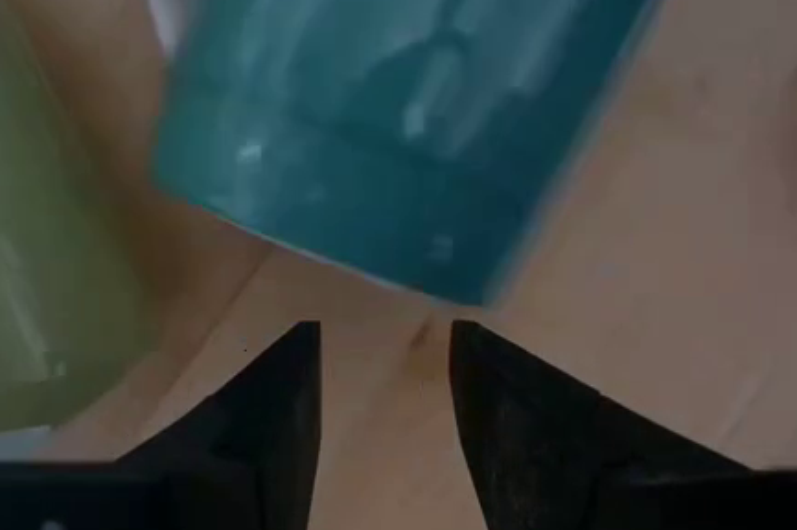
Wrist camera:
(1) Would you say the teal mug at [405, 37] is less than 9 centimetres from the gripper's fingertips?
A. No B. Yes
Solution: B.
